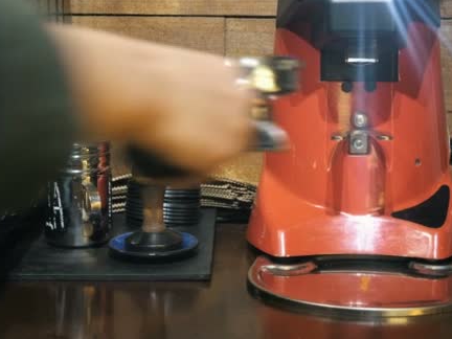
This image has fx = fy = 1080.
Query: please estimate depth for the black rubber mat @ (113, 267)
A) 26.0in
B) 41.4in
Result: B)
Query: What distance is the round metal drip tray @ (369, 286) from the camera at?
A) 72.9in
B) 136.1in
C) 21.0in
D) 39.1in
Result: D)
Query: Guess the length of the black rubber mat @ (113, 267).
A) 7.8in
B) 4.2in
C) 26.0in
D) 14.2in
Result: A)
